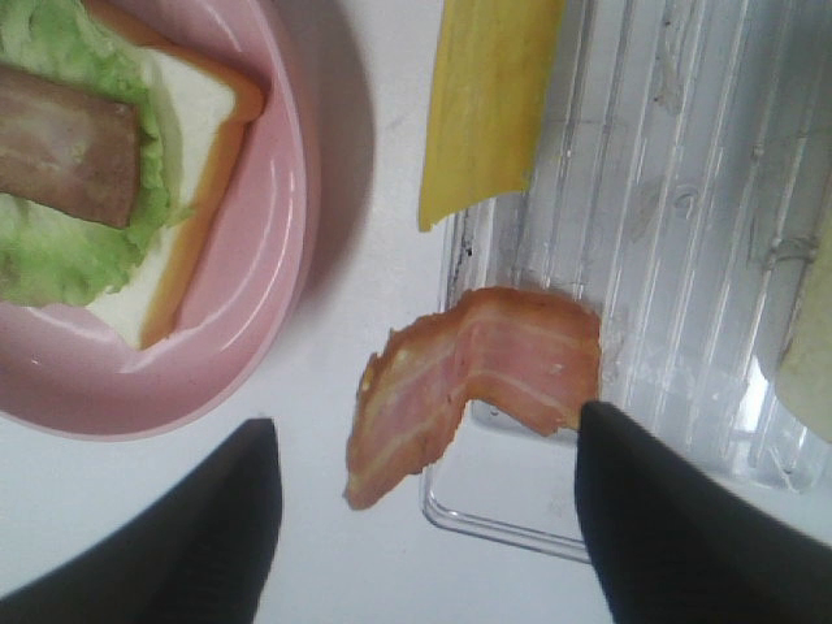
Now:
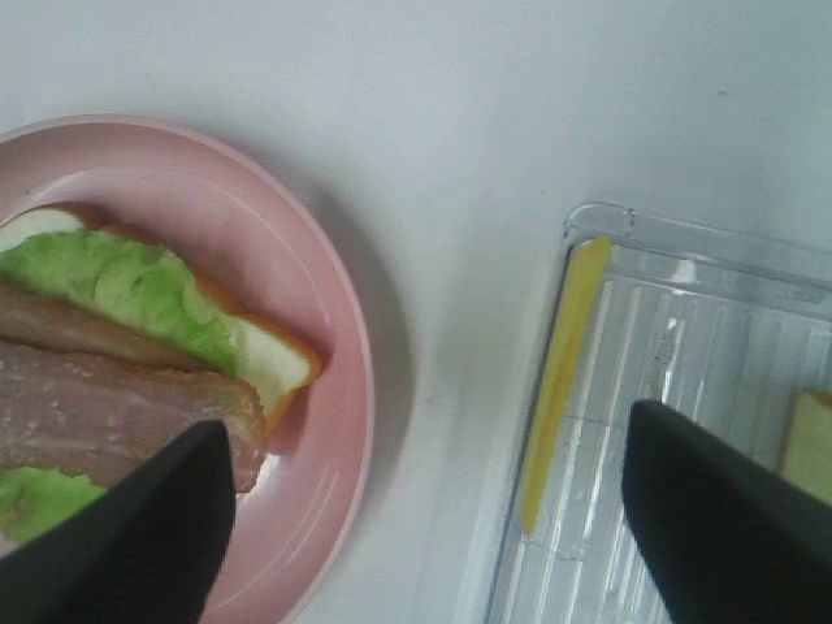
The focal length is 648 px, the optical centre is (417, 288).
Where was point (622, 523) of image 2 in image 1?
[628, 237]
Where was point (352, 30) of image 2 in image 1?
out of view
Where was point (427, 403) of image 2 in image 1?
[391, 128]
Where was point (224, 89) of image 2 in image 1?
out of view
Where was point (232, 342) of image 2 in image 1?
[145, 76]
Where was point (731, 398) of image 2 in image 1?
[772, 62]
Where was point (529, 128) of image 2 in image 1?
out of view
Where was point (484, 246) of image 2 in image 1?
out of view
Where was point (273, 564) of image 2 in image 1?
[260, 311]
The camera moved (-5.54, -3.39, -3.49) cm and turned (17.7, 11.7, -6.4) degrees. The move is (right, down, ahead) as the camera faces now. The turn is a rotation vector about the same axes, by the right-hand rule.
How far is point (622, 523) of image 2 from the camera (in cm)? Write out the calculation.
In image 1: (628, 237)
Lens distortion: small
Corrected for the turn = (628, 237) rotated by (-17.7, -11.7, 6.4) degrees = (485, 455)
Shift in x = 485 - 622 = -137 px
Pixels from centre = 485 - 417 = 68 px
Depth = (focal length · move right - pixels from centre · move ahead) / shift = (648 · (-5.54) - 68 · (-3.49)) / (-137) = (-3589.92 - (-237.32)) / (-137) = -3352.6 / (-137) = 24.5 cm
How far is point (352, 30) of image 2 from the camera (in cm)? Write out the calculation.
In image 1: out of view, so can't triangulate
Estimated depth ≈ 26.0 cm
